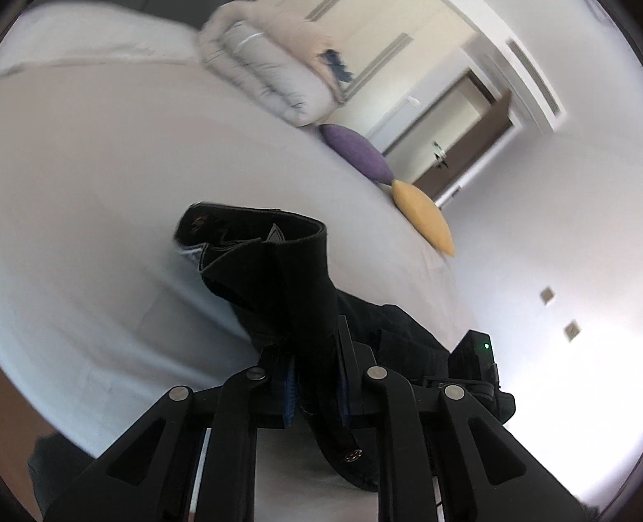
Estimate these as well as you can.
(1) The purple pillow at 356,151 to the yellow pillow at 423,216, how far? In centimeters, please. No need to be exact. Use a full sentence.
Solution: A string stretched from the purple pillow at 356,151 to the yellow pillow at 423,216 would measure 40 cm.
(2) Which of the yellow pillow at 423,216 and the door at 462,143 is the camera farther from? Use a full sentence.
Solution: When the yellow pillow at 423,216 and the door at 462,143 are compared by camera distance, the farther is the door.
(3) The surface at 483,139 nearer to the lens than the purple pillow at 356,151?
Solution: nope
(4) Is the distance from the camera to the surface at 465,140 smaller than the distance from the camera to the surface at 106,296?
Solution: nope
